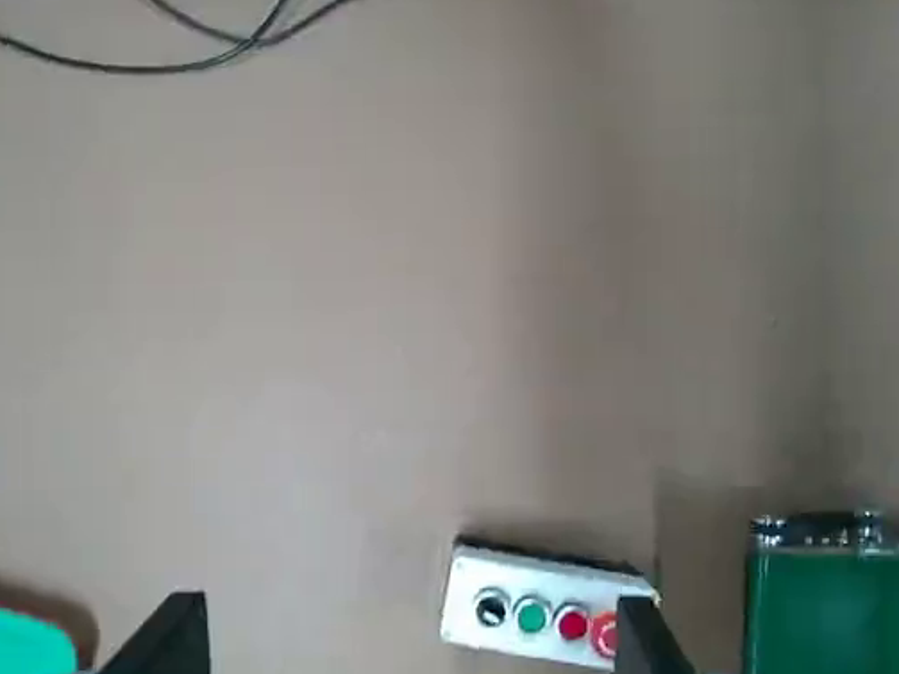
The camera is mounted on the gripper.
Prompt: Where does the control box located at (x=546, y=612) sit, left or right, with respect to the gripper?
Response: right

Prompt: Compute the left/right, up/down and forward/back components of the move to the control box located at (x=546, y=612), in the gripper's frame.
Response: right by 76 millimetres, down by 182 millimetres and forward by 378 millimetres

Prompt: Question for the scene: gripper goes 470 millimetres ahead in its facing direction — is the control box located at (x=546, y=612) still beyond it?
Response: no

